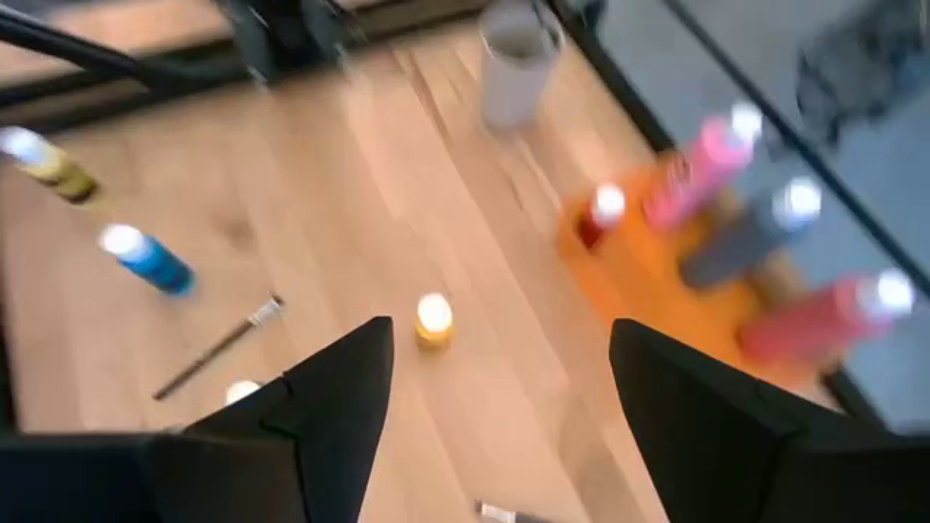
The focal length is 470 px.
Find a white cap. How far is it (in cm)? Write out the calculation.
Pixel: (887, 289)
Endpoints: (876, 275), (895, 319)
Span in the image = √((895 - 876)² + (319 - 275)²) = 48 px
Actual span ≈ 3.5 cm
Depth = focal length · actual span / span in the image = 470 · 3.5 / 48 = 34.3 cm
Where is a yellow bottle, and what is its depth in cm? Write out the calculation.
Pixel: (44, 160)
Endpoints: (36, 179), (57, 148)
Span in the image = √((57 - 36)² + (179 - 148)²) = 37 px
Actual span ≈ 3.5 cm
Depth = focal length · actual span / span in the image = 470 · 3.5 / 37 = 44.5 cm
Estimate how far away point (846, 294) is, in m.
0.380
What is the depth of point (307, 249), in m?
0.502
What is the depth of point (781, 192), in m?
0.398
